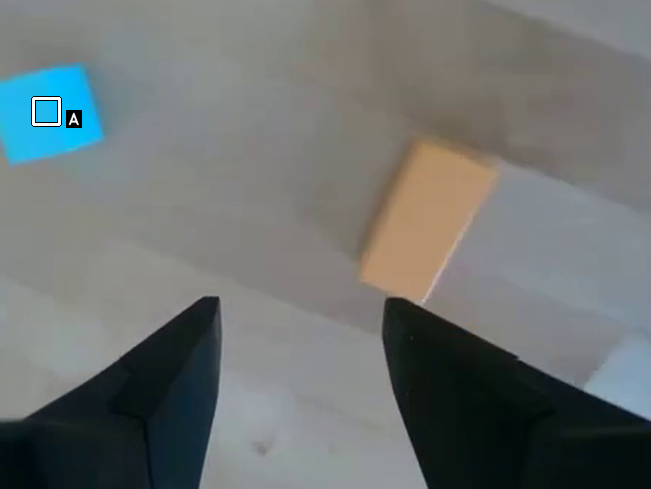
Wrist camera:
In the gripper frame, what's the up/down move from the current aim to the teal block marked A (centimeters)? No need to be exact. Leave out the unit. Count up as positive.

+4

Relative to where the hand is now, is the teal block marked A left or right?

left

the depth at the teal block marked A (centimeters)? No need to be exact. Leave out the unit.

18

